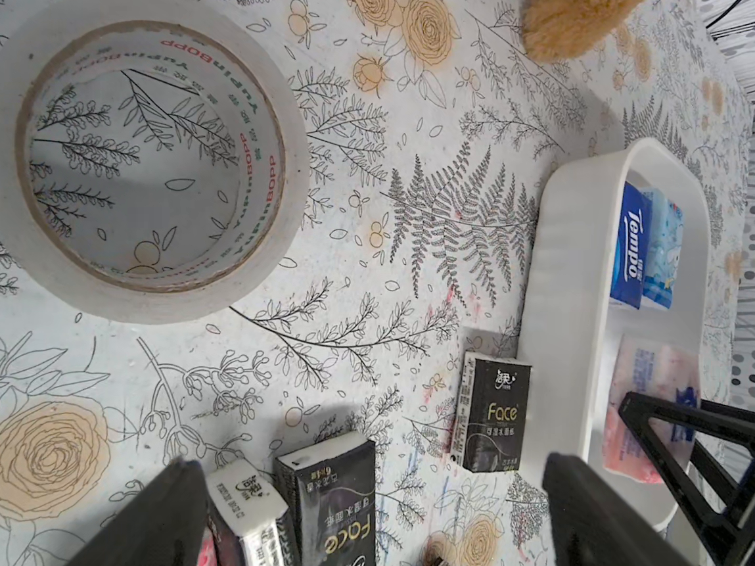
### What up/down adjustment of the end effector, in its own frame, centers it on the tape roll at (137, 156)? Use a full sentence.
The TCP, moving up or down in the tool frame to center on the tape roll at (137, 156), needs to go 3.2cm up.

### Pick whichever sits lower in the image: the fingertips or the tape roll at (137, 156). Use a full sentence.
In the image, the fingertips appear lower than the tape roll at (137, 156).

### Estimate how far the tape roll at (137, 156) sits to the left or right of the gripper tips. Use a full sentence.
Measured sideways from the fingers, the position of the tape roll at (137, 156) is 9.0cm left.

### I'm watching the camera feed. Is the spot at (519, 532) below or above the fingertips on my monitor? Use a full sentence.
The spot at (519, 532) appears below the fingertips in the camera image.

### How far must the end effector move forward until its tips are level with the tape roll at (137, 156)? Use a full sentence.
In the gripper's forward direction, the gap from the tips to the tape roll at (137, 156) measures 10.6cm.

